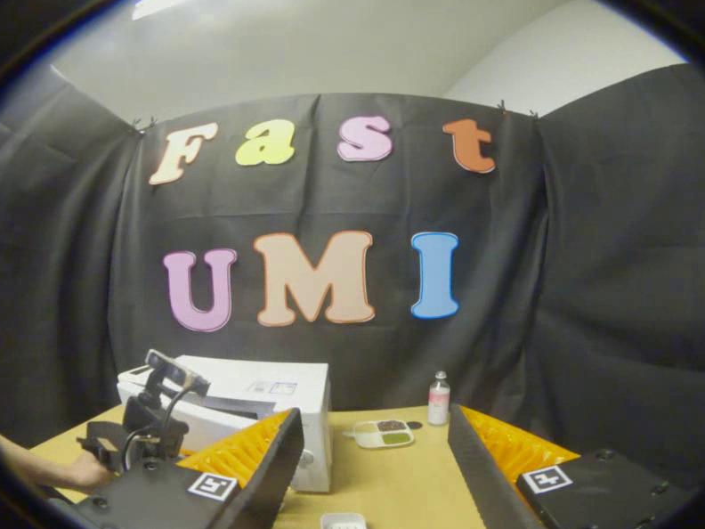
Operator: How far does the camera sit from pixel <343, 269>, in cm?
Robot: I'd say 97.5 cm.
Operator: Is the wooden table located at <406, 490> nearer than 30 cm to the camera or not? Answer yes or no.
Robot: No
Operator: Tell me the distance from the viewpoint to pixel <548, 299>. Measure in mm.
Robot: It's about 897 mm away.
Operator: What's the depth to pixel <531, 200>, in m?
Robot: I'd say 0.957 m.
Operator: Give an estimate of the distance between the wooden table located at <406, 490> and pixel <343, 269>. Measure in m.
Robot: Somewhere around 0.779 m.
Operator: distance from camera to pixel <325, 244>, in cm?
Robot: That's 98.6 cm.
